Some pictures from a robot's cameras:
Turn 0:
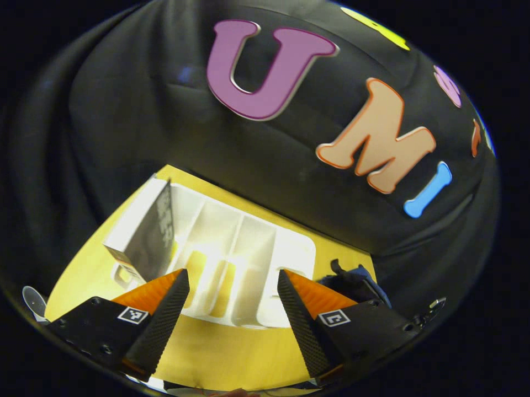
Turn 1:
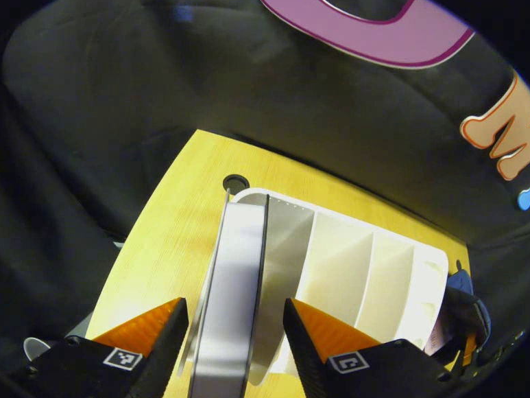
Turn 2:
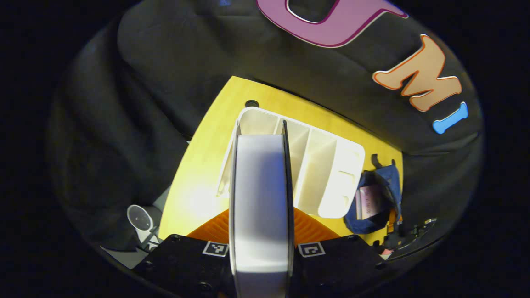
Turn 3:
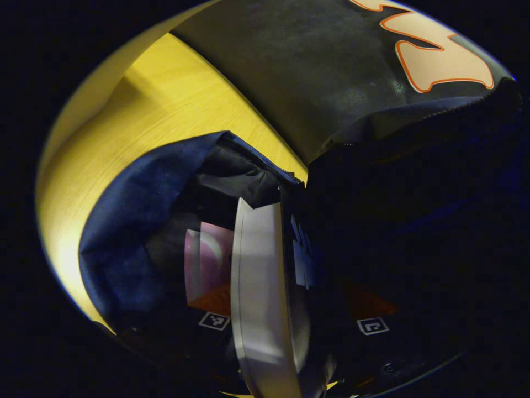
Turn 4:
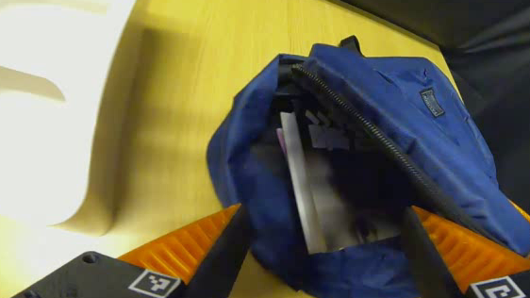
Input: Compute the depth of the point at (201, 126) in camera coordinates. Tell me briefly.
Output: About 13.9 in.
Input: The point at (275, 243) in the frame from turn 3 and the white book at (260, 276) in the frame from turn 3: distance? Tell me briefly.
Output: About 0.8 in, straight-line.
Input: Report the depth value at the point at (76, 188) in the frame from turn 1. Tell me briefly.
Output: Its depth is about 15.4 in.
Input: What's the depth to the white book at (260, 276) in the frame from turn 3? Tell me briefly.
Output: It's about 2.9 in away.
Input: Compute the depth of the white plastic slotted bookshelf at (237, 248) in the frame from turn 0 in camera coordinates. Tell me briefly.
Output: Roughly 15.7 in from the viewpoint.
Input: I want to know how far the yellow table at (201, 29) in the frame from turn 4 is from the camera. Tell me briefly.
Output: Looks like 15.0 in.
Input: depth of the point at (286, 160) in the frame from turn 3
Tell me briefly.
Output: Maybe 16.4 in.
